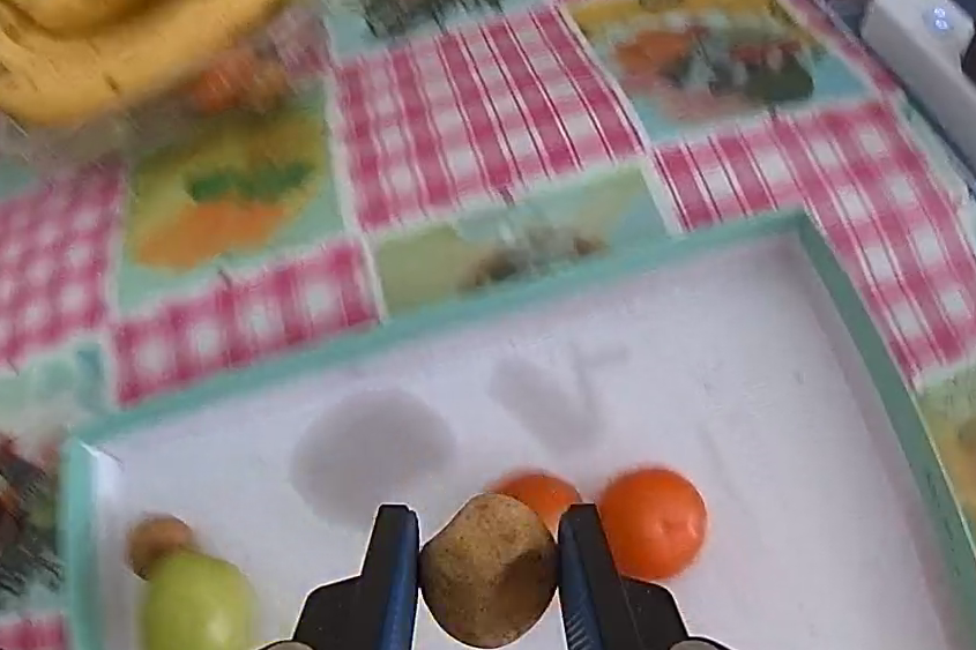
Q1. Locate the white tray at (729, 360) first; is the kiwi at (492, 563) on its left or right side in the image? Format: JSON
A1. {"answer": "left"}

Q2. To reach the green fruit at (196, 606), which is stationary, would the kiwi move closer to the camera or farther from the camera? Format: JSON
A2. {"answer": "farther"}

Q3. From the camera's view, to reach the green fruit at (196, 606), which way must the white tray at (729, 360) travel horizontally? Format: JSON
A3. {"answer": "left"}

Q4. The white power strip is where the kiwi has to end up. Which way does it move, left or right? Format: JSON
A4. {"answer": "right"}

